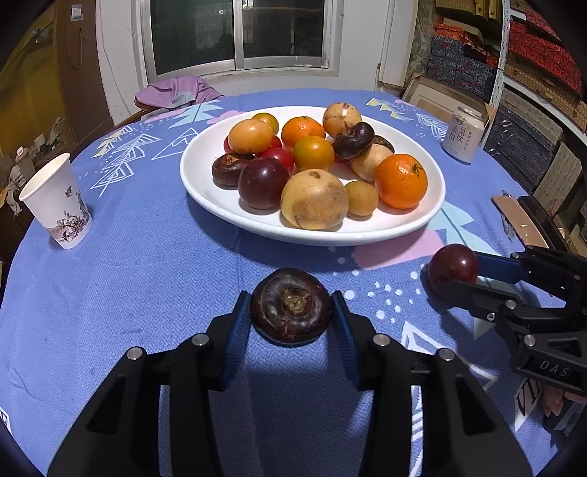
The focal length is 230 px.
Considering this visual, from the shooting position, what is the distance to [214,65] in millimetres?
975

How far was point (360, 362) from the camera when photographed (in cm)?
7.0

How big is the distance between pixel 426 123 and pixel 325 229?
1.487 ft

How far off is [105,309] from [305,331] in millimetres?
144

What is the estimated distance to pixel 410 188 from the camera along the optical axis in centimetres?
15.1

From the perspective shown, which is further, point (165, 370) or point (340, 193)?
point (340, 193)

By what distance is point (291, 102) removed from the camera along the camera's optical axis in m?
0.392

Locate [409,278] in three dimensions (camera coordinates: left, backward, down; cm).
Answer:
(-8.6, -14.5, 2.6)

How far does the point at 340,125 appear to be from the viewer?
0.205m

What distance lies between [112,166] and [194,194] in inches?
10.37

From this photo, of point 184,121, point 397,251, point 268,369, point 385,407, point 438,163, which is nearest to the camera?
point 385,407

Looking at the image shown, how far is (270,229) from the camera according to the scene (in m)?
0.121

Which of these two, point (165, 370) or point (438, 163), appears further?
point (438, 163)

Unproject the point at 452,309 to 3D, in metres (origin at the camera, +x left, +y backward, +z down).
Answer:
(-0.117, -0.127, 0.049)

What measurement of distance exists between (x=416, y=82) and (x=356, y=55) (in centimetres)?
43.8

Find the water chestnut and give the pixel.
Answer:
(292, 306)

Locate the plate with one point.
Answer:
(206,191)

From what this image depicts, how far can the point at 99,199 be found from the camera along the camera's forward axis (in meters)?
0.205

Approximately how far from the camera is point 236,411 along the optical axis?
0.296ft
